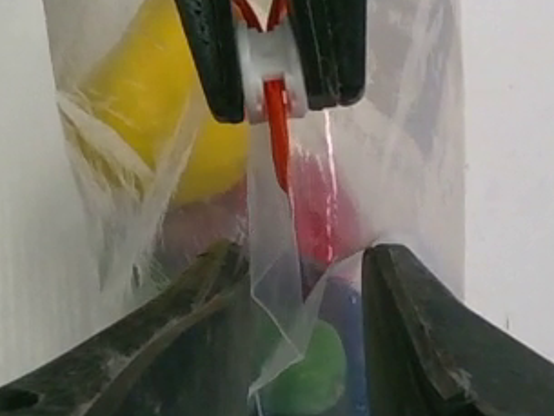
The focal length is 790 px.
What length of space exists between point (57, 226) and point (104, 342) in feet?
0.936

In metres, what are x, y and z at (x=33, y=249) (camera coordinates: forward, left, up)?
(0.364, 0.110, -0.018)

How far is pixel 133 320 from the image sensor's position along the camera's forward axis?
0.104 meters

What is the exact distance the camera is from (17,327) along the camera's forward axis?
13.76 inches

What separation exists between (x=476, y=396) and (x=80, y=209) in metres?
0.320

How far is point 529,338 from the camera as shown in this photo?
1.340 feet

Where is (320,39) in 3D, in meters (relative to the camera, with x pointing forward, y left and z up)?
(0.108, -0.006, 0.024)

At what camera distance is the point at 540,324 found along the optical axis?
0.413m

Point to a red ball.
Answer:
(320, 211)

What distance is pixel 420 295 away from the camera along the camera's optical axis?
4.40 inches

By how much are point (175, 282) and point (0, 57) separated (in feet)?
1.028

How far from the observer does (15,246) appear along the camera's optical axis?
36.2 centimetres

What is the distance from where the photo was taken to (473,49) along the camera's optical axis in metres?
0.475

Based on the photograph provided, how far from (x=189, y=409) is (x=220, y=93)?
0.045 meters

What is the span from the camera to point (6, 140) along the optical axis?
38.0cm
